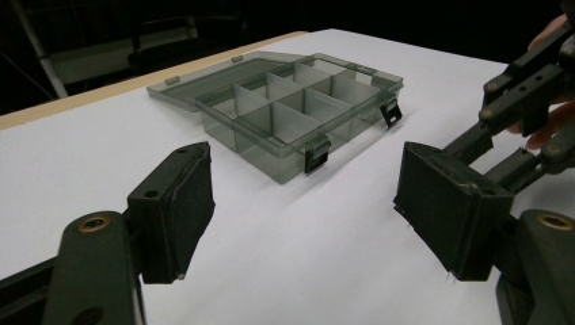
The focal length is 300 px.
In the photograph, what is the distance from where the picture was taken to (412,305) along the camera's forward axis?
0.564 feet

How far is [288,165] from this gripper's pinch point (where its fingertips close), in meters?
0.140

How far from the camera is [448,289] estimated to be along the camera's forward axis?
18.0cm

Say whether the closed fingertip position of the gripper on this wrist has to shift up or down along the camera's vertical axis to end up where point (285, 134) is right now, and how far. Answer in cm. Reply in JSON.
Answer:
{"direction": "up", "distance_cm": 2.3}

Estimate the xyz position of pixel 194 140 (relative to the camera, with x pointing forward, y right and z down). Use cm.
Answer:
(31.2, -9.9, -2.4)

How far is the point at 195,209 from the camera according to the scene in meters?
0.093

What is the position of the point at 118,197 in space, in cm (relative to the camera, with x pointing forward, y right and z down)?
(24.5, -14.1, 2.9)

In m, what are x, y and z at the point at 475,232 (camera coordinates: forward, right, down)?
(0.070, 0.045, 0.017)

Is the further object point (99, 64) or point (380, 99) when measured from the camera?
point (99, 64)

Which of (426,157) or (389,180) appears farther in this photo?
(389,180)

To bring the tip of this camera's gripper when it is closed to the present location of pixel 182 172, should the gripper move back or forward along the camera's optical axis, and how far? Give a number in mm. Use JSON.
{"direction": "back", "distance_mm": 22}

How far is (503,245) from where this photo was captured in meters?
0.068

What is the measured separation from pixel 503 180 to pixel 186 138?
27.7 centimetres

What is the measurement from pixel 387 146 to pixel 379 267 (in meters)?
0.143

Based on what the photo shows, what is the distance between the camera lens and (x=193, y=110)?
1.074 feet

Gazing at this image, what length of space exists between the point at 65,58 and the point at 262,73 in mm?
1459

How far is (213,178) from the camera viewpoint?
26.4 cm

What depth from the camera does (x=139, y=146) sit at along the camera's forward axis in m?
0.303

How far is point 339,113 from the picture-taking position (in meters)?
0.294

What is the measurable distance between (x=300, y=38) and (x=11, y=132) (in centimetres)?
49.5

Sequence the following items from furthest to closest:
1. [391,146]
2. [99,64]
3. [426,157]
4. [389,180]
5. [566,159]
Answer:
1. [99,64]
2. [391,146]
3. [389,180]
4. [566,159]
5. [426,157]

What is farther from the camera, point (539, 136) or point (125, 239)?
point (539, 136)

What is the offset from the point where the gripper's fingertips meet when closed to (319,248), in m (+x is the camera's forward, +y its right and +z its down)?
(0.096, 0.017, 0.064)

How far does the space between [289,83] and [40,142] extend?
274 mm

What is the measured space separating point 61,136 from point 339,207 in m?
0.309

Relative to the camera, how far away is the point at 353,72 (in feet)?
1.209

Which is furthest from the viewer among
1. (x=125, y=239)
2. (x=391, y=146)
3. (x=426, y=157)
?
(x=391, y=146)
